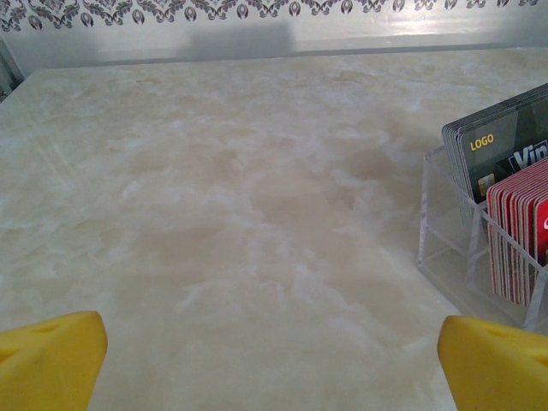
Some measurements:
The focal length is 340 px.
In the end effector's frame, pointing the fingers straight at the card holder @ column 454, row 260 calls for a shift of 0.11 meters to the right and 0.04 meters down.
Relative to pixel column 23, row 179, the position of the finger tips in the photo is lower.
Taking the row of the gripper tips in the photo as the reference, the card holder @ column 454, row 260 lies above it.
